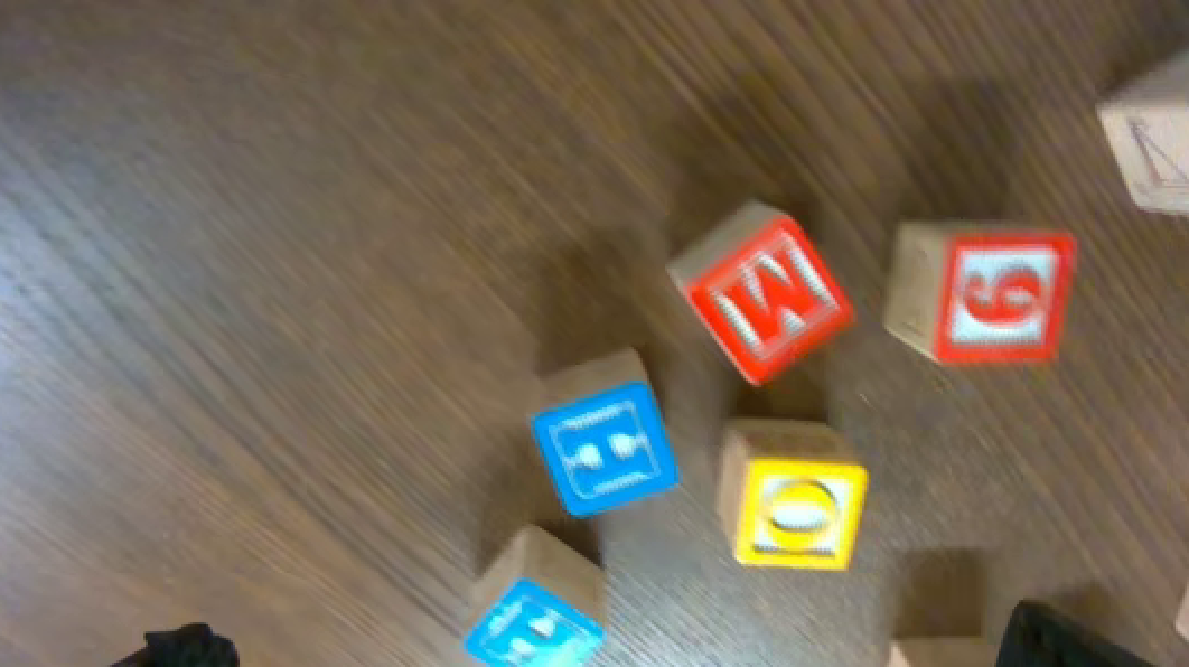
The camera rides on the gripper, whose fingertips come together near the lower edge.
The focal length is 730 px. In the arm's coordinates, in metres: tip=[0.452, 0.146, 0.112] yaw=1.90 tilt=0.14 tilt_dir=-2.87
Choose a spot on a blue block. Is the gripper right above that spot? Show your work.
Blue block: at (601, 435)
Spot straight below the gripper: (589, 428)
Offset right in the image ≈ 0.003 m
Offset up in the image ≈ -0.001 m
Image right, in the arm's axes = (cos(yaw), sin(yaw)) = (cos(1.90), sin(1.90)) = (-0.323, 0.946)
Image up, in the arm's axes = (-sin(yaw), cos(yaw)) = (-0.946, -0.323)
Move = offset right * image right + offset up * image up = 0.003 * (-0.323, 0.946) + (-0.001) * (-0.946, -0.323) = (0.000, 0.003) m
Goal = tip + move = (0.452, 0.146) + (0.000, 0.003) = (0.452, 0.149) m
Length of the move = sqrt(0.000^2 + 0.003^2) = 0.003 m
Lined up (within 0.02 m)? 0.003 < 0.02, so yes
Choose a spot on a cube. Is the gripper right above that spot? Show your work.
Cube: at (979, 292)
Spot straight below the gripper: (589, 428)
Offset right in the image ≈ 0.090 m
Offset up in the image ≈ 0.036 m
Image right, in the arm's axes = (cos(yaw), sin(yaw)) = (cos(1.90), sin(1.90)) = (-0.323, 0.946)
Image up, in the arm's axes = (-sin(yaw), cos(yaw)) = (-0.946, -0.323)
Move = offset right * image right + offset up * image up = 0.090 * (-0.323, 0.946) + 0.036 * (-0.946, -0.323) = (-0.063, 0.074) m
Goal = tip + move = (0.452, 0.146) + (-0.063, 0.074) = (0.389, 0.220) m
Length of the move = sqrt((-0.063)^2 + 0.074^2) = 0.097 m
Lined up (within 0.02 m)? 0.097 >= 0.02, so no
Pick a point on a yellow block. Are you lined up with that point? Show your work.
Yellow block: at (800, 515)
Spot straight below the gripper: (589, 428)
Offset right in the image ≈ 0.055 m
Offset up in the image ≈ -0.024 m
Image right, in the arm's axes = (cos(yaw), sin(yaw)) = (cos(1.90), sin(1.90)) = (-0.323, 0.946)
Image up, in the arm's axes = (-sin(yaw), cos(yaw)) = (-0.946, -0.323)
Move = offset right * image right + offset up * image up = 0.055 * (-0.323, 0.946) + (-0.024) * (-0.946, -0.323) = (0.005, 0.060) m
Goal = tip + move = (0.452, 0.146) + (0.005, 0.060) = (0.457, 0.206) m
Length of the move = sqrt(0.005^2 + 0.060^2) = 0.060 m
Lined up (within 0.02 m)? 0.060 >= 0.02, so no
